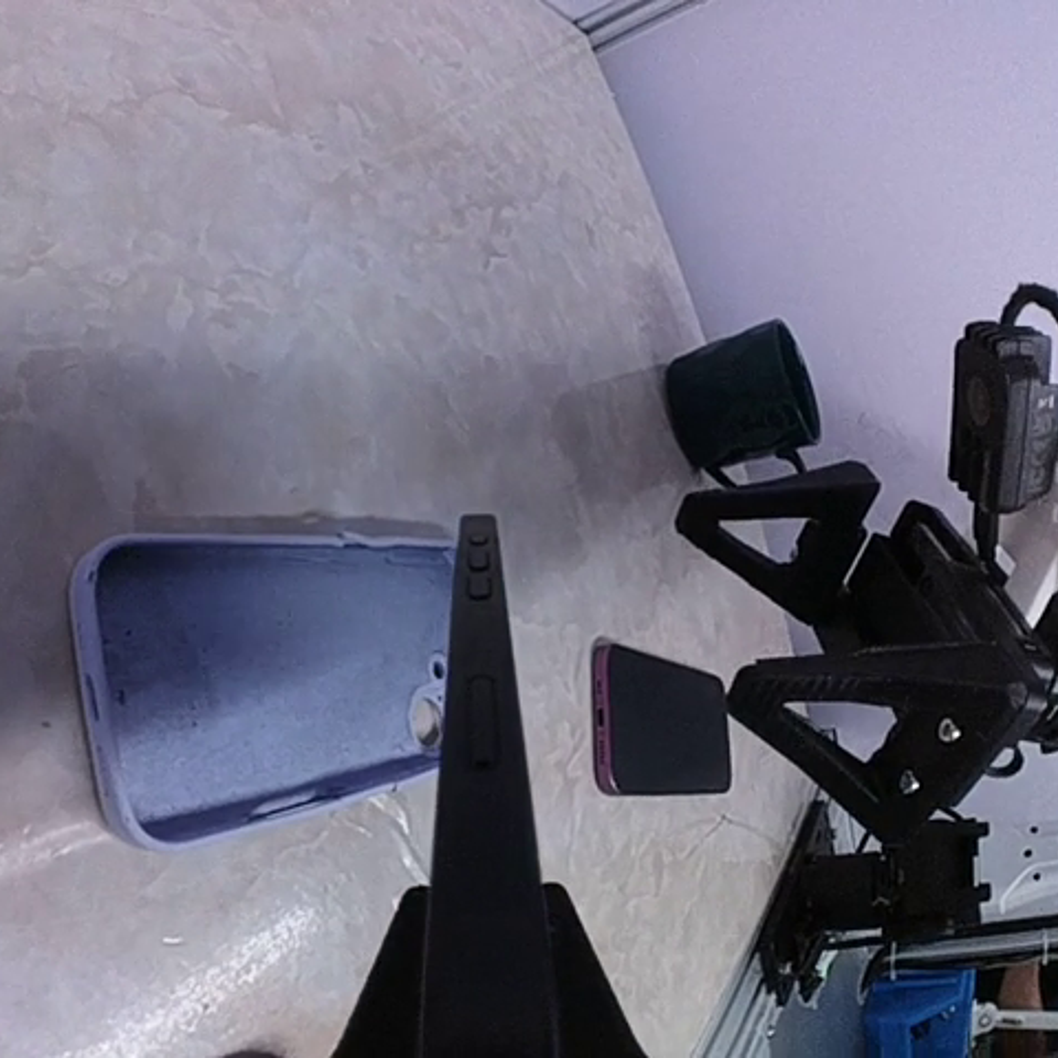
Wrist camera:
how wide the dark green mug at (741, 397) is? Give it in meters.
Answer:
0.082 m
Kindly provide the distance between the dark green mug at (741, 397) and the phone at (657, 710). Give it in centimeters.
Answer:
21.5 cm
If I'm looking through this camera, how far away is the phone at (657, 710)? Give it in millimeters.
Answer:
380 mm
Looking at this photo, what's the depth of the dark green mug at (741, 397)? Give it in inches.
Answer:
18.7 in
